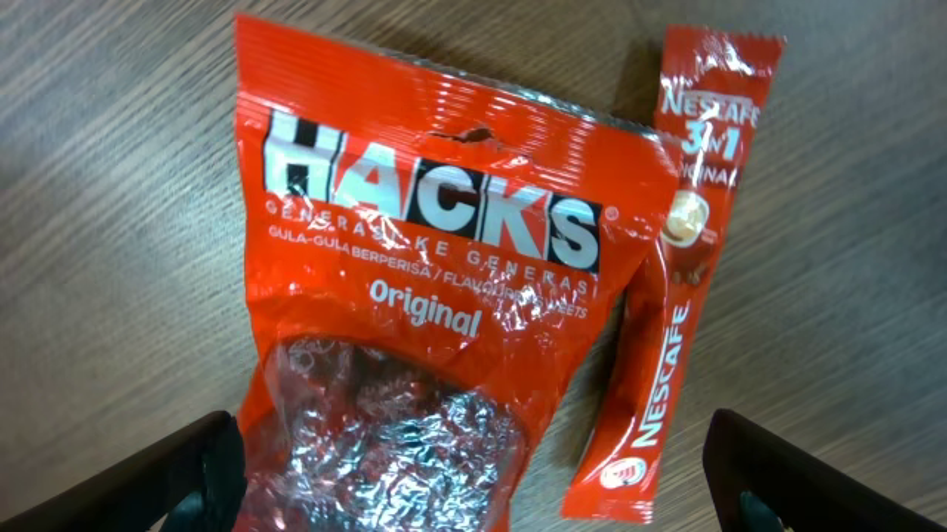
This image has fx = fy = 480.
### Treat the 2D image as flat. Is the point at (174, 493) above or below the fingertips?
below

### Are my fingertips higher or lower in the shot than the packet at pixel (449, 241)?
lower

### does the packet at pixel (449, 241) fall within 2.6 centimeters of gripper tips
no

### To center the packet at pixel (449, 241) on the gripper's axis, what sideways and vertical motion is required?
left by 0.5 centimeters; up by 2.6 centimeters

